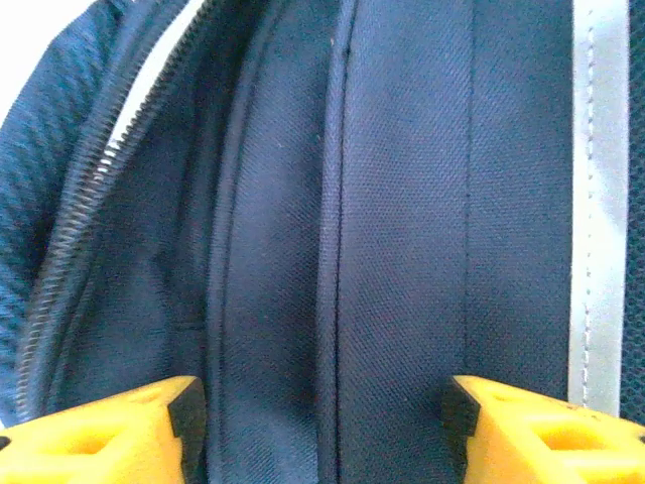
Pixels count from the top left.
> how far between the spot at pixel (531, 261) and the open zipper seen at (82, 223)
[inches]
4.1
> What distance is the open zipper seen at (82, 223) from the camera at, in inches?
3.4
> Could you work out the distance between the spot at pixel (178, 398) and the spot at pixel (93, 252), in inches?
1.6
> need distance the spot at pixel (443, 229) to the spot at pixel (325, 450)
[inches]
2.2
